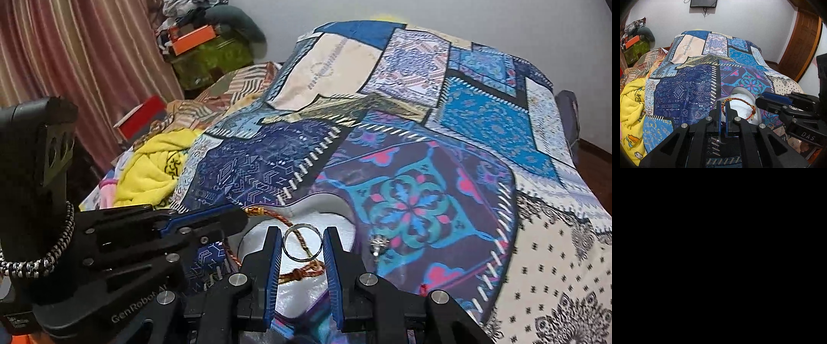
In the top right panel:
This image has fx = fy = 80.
Where along the depth axis is the patchwork bedspread at x=684, y=90, counting from the camera, in inches? Return JSON.
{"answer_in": 7}

Depth to the white padded jewelry box at x=744, y=104, please. Report lengths in inches. Return JSON.
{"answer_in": 7}

depth check: the point at x=741, y=112 beyond the point at x=727, y=84? Return JSON.
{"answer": false}

